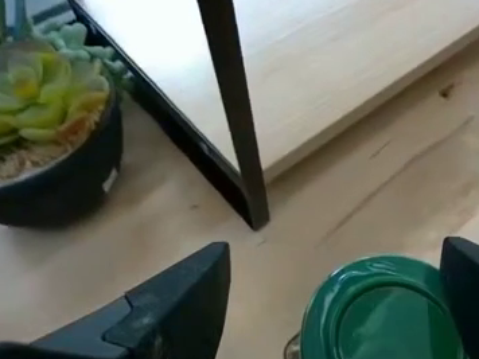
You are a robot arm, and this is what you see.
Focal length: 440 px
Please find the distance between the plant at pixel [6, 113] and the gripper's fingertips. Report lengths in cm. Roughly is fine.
approx 16 cm
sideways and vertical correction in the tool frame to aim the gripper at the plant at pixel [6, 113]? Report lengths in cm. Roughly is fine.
left 13 cm / up 2 cm
